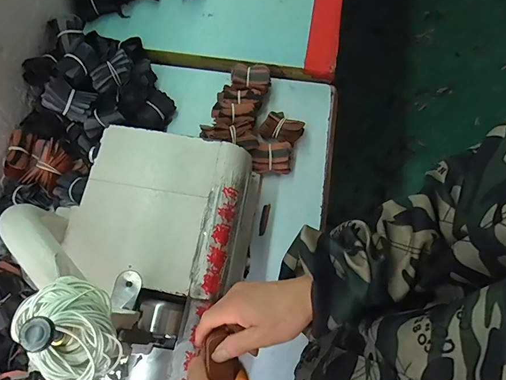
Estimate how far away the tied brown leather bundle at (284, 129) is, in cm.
68.4
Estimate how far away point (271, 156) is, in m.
0.646
